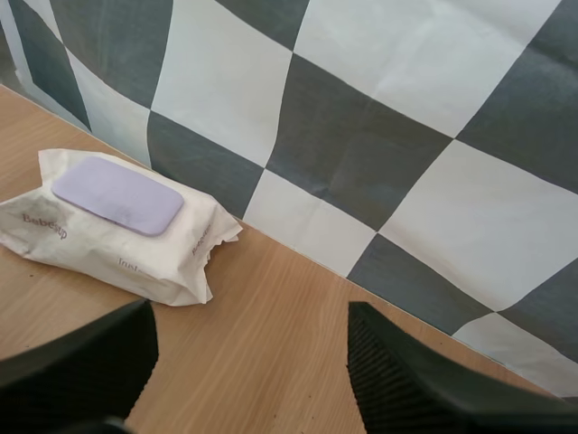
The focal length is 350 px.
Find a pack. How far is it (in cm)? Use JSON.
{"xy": [109, 245], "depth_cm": 31.9}
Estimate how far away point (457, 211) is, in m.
0.339
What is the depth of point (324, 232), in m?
0.442
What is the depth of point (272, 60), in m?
0.325
